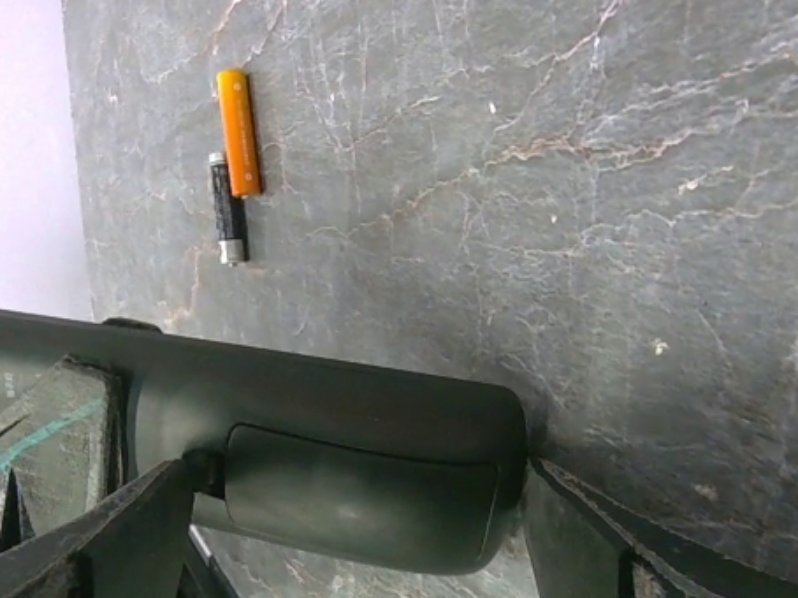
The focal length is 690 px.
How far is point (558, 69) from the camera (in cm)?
12.9
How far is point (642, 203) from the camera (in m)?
0.12
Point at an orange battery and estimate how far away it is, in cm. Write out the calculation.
Pixel: (232, 83)
Endpoints: (230, 69), (247, 196)
Apparent span = sqrt((247 - 230)^2 + (196 - 69)^2) = 128 px
True span: about 4.3 cm
Depth = focal length * true span / apparent span = 690 * 4.3 / 128 = 23.2 cm
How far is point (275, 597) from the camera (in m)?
0.31
